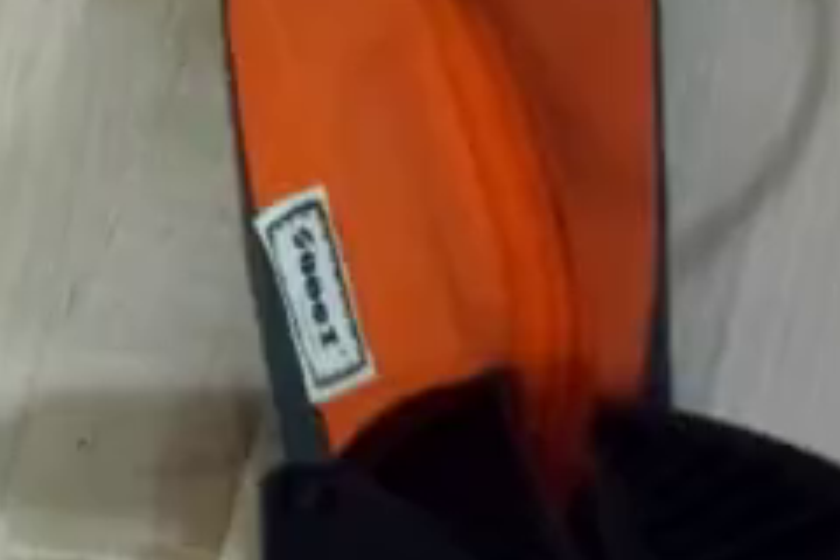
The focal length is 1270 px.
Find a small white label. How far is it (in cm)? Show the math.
Position in the image: (295, 225)
Endpoints: (288, 200), (347, 391)
Apparent span = √((347 − 288)² + (391 − 200)²) = 200 px
Real span ≈ 3.6 cm
Depth = focal length × real span / apparent span = 1270 × 3.6 / 200 = 22.9 cm
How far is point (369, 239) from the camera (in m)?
0.22
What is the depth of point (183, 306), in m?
0.28
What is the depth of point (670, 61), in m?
0.28
